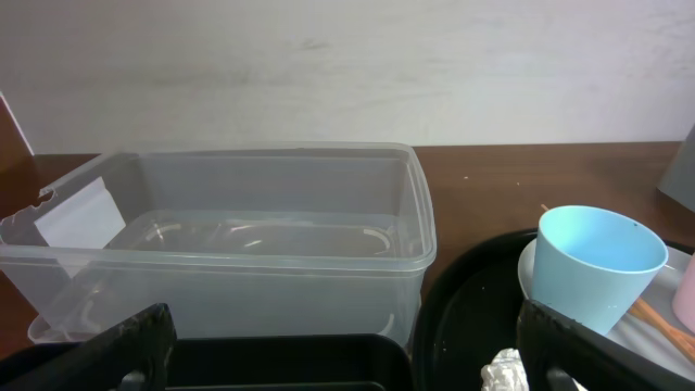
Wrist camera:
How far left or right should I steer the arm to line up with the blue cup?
right by 201 mm

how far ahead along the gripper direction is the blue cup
157 mm

